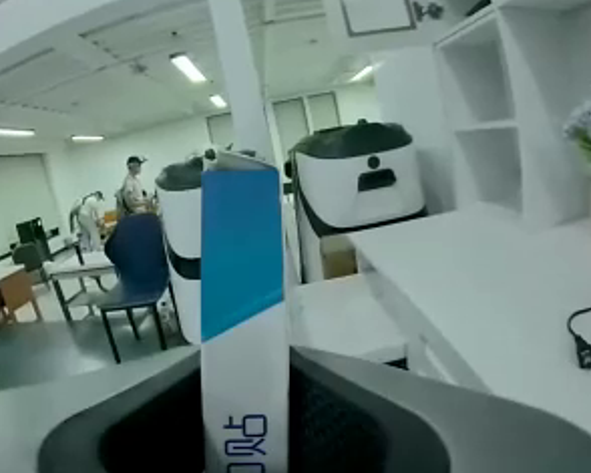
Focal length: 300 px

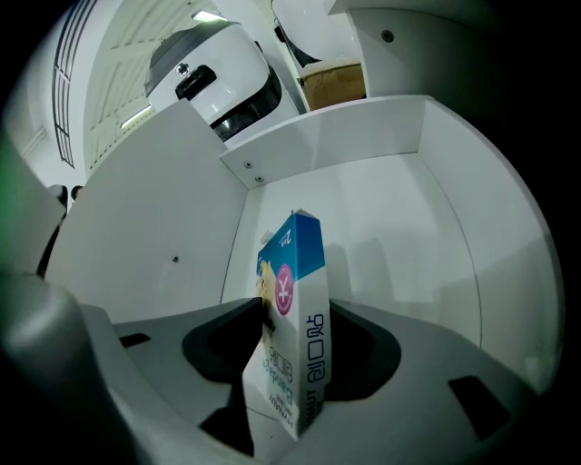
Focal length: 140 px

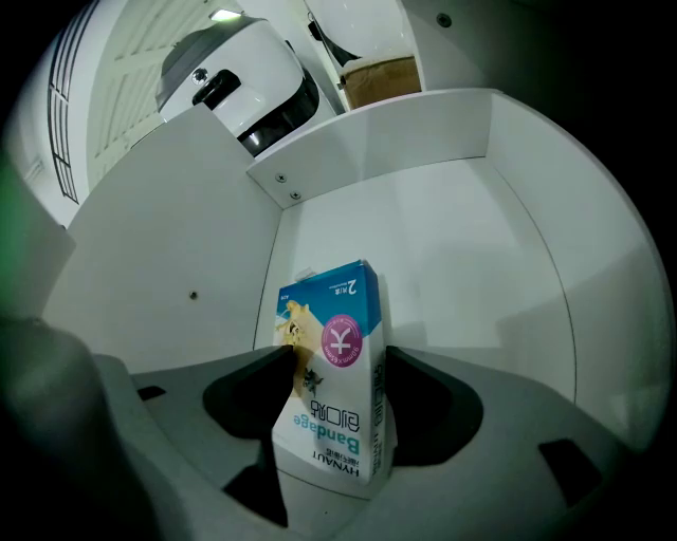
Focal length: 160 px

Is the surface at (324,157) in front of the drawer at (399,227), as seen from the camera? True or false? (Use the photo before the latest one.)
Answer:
False.
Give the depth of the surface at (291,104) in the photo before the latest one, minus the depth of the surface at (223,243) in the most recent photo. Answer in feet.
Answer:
1.1ft.
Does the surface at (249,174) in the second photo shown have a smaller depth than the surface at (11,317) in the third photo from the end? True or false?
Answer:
True.
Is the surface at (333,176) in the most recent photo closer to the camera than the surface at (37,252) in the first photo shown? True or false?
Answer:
True.
